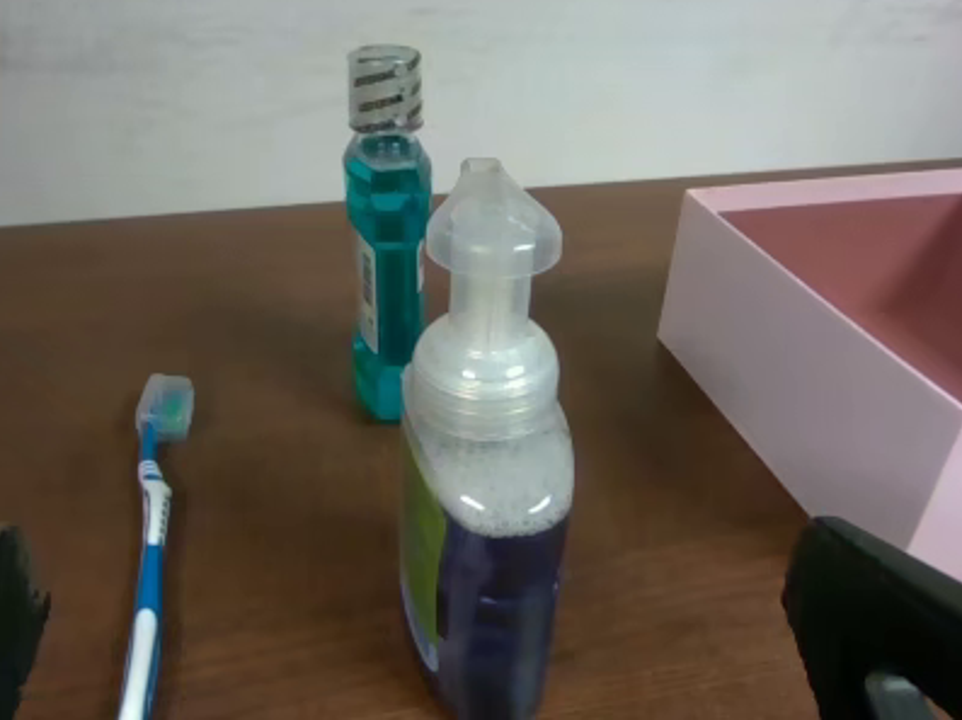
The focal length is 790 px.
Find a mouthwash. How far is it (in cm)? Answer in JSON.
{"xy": [384, 158], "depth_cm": 33.7}
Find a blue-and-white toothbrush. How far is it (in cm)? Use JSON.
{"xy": [163, 415], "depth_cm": 37.5}
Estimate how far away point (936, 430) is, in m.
0.268
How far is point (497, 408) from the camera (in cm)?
21.0
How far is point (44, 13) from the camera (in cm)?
53.3
